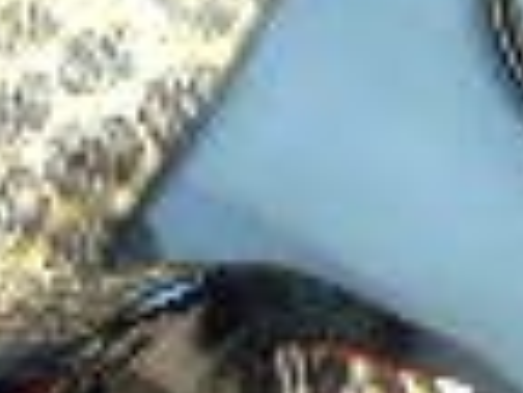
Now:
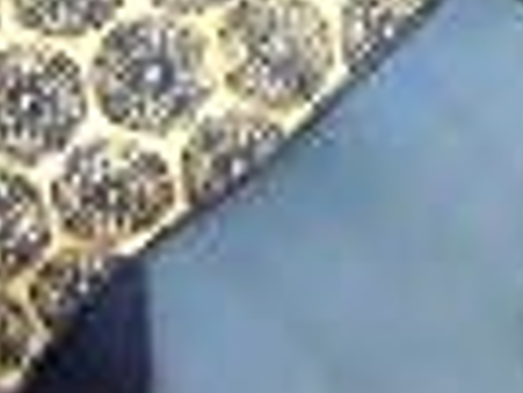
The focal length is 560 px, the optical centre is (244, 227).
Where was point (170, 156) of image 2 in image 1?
[130, 113]
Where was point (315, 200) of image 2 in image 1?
[265, 109]
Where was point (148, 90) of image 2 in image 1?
[100, 70]
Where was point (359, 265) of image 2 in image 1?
[326, 152]
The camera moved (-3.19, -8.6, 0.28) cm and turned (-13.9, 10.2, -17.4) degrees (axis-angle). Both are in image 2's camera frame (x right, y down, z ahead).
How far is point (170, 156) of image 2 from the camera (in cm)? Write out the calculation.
Same point in image 1: (130, 113)
Lens distortion: small
Corrected for the turn = (130, 113) rotated by (13.9, -10.2, 17.4) degrees = (75, -99)
Shift in y = -99 − 156 = -255 px
Pixels from centre = -99 − 227 = -326 px
Depth = (focal length × move down − pixels from centre × move ahead) / shift = (560 × (-8.6) − (-326) × 0.28) / (-255) = (-4816 − (-91.28)) / (-255) = -4724.72 / (-255) = 18.5 cm
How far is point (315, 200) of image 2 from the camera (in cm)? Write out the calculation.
Same point in image 1: (265, 109)
Lens distortion: small
Corrected for the turn = (265, 109) rotated by (13.9, -10.2, 17.4) degrees = (223, -45)
Shift in y = -45 − 200 = -245 px
Pixels from centre = -45 − 227 = -272 px
Depth = (focal length × move down − pixels from centre × move ahead) / shift = (560 × (-8.6) − (-272) × 0.28) / (-245) = (-4816 − (-76.16)) / (-245) = -4739.84 / (-245) = 19.3 cm
